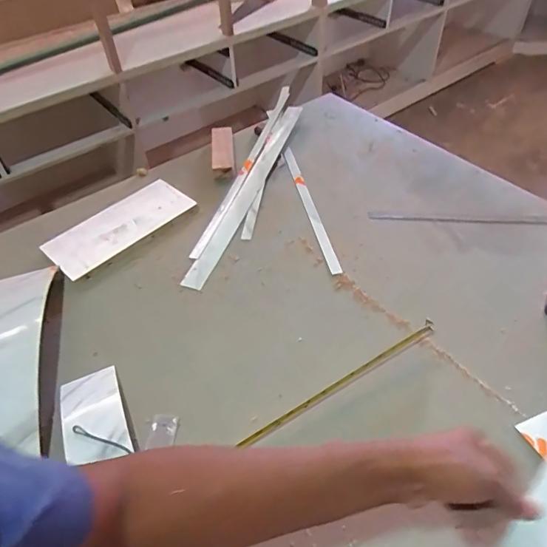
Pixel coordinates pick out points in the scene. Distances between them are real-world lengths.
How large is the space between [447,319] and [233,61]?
1828 millimetres

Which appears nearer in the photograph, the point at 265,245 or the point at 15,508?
the point at 15,508

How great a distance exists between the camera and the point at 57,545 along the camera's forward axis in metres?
0.277

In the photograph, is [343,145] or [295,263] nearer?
[295,263]

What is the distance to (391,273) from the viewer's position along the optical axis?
2.614 feet

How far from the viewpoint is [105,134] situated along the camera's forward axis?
1.940m

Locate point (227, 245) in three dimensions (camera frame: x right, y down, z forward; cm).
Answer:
(-9.2, -5.6, 86.8)

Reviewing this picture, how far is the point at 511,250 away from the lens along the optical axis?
0.811m

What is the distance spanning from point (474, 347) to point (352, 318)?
19.4 centimetres

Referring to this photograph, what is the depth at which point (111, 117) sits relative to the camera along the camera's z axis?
75.64 inches

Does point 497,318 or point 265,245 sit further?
point 265,245

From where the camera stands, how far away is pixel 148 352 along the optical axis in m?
0.755

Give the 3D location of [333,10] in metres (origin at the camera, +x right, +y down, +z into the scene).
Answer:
(0.329, -1.453, 2.418)

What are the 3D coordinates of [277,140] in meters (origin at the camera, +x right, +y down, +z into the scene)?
(0.012, -0.403, 1.321)

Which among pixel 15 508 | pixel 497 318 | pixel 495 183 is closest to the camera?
pixel 15 508

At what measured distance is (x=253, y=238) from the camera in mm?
881

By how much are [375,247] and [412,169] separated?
0.973ft

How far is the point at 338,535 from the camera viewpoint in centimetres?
51.5

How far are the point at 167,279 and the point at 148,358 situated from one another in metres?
0.152

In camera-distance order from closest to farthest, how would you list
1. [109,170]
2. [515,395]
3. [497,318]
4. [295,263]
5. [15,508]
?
[15,508], [515,395], [497,318], [295,263], [109,170]

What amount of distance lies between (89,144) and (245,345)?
145.3cm

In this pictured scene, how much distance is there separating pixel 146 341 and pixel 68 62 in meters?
1.910

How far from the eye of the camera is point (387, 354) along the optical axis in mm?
650
